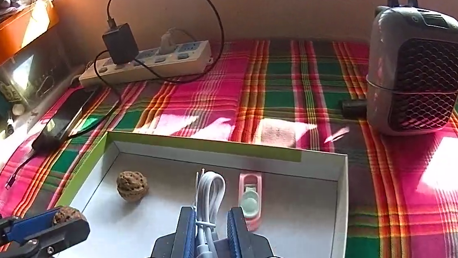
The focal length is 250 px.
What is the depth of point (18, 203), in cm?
27.7
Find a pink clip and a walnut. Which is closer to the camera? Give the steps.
Pink clip: at (250, 195), depth ~ 18.9 cm
Walnut: at (130, 184), depth ~ 21.9 cm
Comparison: 18.9 < 21.9
Closer: pink clip
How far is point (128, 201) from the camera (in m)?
0.238
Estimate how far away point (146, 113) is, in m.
0.333
